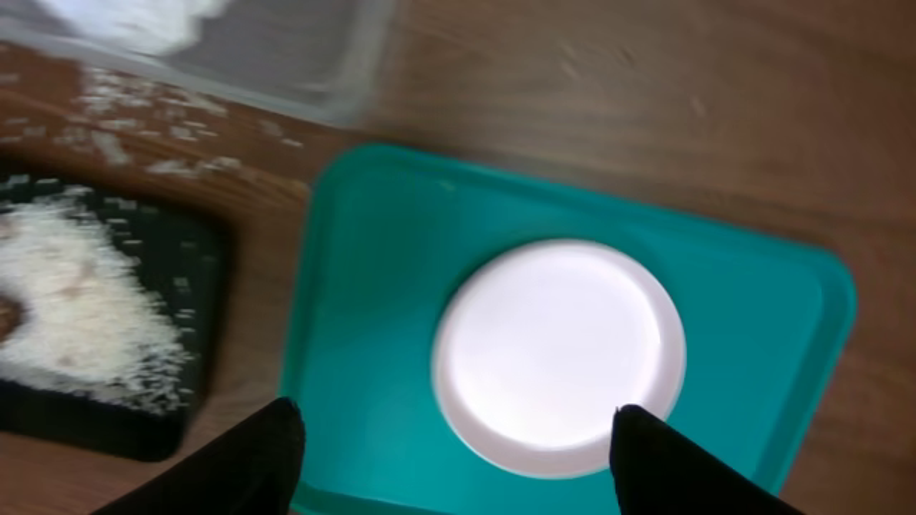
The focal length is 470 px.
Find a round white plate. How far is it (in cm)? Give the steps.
Pixel: (561, 335)
Edges: (460, 437), (653, 276)
Size in the image = sqrt((653 - 460)**2 + (437 - 276)**2) = 251 px
Real size ~ 19.2 cm
Distance = focal length * real size / size in the image = 470 * 19.2 / 251 = 36.0 cm
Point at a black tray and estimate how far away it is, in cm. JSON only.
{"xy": [182, 249], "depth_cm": 33.6}
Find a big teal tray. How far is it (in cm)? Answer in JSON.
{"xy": [418, 215], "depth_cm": 33.4}
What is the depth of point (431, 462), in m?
0.380
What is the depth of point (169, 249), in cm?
33.5
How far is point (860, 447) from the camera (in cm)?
39.3
